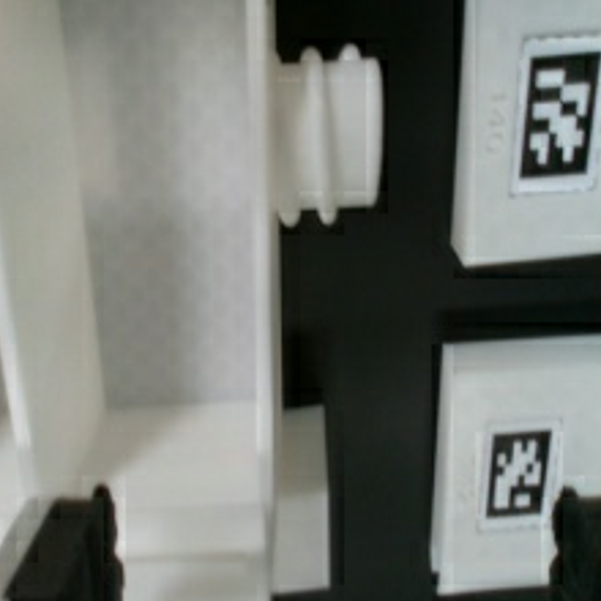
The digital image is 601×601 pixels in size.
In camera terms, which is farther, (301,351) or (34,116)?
(301,351)

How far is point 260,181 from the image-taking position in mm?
92

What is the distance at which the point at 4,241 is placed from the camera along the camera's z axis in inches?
4.18

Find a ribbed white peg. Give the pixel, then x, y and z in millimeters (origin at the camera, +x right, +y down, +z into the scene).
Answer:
[337,132], at (8, -21, 96)

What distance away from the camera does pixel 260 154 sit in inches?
3.57

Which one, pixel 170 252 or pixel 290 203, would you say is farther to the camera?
pixel 170 252

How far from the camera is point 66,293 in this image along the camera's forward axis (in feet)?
0.429

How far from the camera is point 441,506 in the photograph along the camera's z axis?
155mm

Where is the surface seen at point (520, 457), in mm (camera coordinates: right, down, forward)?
(74, 30, 146)

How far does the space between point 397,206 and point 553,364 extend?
58 millimetres

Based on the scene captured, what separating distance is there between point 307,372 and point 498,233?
0.066 m

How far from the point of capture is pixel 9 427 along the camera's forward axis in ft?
0.477

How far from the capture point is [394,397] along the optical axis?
15.4cm

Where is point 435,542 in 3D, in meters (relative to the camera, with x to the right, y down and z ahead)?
(0.051, 0.051, 0.162)

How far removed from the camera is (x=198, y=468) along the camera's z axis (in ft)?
0.445

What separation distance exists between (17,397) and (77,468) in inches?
1.12

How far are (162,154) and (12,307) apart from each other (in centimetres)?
4.7

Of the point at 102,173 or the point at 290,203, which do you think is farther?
the point at 102,173
